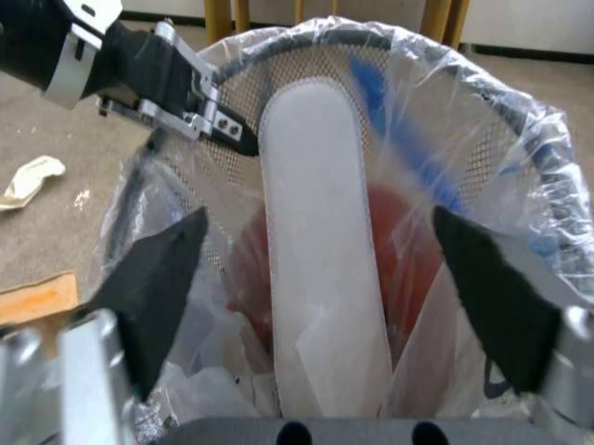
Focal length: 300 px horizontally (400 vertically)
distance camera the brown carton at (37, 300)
48cm, roughly.

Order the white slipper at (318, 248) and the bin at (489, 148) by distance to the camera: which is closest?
Should be the bin.

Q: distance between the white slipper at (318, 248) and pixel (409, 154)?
9cm

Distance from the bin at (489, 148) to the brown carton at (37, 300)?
About 62cm apart.

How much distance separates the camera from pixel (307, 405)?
I'd estimate 23cm.

